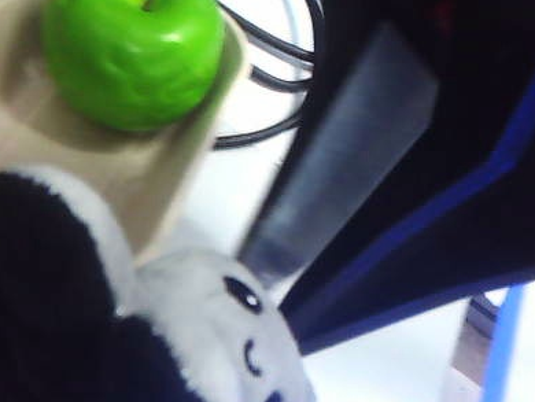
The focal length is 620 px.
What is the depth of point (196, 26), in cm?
27.4
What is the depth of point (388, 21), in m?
0.133
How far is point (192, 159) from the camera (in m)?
0.259
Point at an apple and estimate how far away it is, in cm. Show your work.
Position in the image: (132, 26)
Endpoints: (44, 9), (217, 67)
Size in pixels = sqrt((217 - 44)**2 + (67 - 9)**2) = 182 px
True size ~ 7.7 cm
Distance = focal length * true size / size in pixels = 620 * 7.7 / 182 = 26.2 cm
